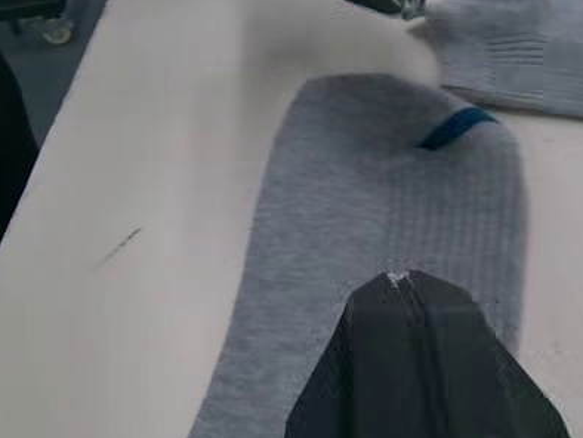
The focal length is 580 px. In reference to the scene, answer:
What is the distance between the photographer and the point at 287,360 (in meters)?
0.142

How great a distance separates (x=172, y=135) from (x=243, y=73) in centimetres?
4.0

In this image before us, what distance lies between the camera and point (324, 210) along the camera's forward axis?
16.8 cm

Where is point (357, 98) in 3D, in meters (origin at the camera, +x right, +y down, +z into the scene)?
(0.023, -0.042, 0.201)

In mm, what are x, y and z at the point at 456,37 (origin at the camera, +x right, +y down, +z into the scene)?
(64, -71, 223)

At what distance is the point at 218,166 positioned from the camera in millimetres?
198

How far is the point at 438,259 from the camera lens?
0.496 ft

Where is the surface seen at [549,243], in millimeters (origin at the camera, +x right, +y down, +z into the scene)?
(72, 7, 156)

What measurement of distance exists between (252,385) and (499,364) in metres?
0.086

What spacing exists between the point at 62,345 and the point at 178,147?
7.8 centimetres

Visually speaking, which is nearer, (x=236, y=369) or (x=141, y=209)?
(x=236, y=369)

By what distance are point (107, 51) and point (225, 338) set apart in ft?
0.518

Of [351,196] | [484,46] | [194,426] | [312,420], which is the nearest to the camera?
[312,420]

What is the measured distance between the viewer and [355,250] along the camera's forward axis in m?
0.156

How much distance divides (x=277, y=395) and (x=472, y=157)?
0.300ft

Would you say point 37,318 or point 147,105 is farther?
point 147,105

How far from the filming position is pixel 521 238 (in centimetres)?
15.6

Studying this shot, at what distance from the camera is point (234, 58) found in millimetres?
238

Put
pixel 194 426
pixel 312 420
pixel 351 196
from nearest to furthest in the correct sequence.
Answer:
pixel 312 420, pixel 194 426, pixel 351 196

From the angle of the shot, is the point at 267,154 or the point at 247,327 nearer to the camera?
the point at 247,327

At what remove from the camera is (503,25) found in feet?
0.717

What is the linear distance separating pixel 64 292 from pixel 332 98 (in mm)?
106

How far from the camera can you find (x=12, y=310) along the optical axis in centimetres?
17.2
